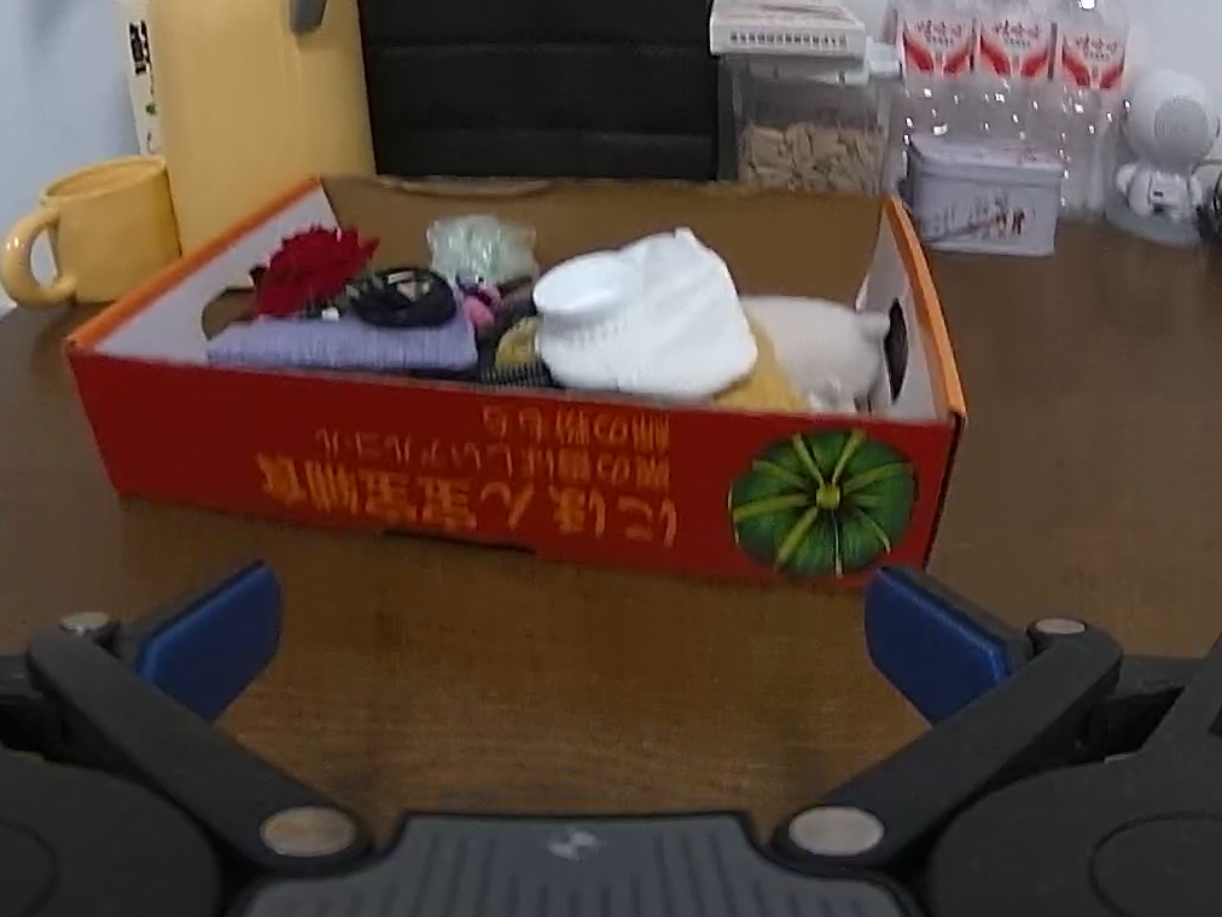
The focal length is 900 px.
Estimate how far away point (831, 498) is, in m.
0.26
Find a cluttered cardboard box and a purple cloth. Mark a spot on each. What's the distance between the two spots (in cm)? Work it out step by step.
Cluttered cardboard box: pixel (558, 474), depth ≈ 28.2 cm
Purple cloth: pixel (269, 342), depth ≈ 32.8 cm
Difference across the image ≈ 11.9 cm
Depth difference = 32.8 - 28.2 = 4.6 cm
Total distance = √(difference across the image² + depth difference²) = √(11.9² + 4.6²) = 12.8 cm
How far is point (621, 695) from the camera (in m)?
0.25
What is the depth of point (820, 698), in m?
0.24
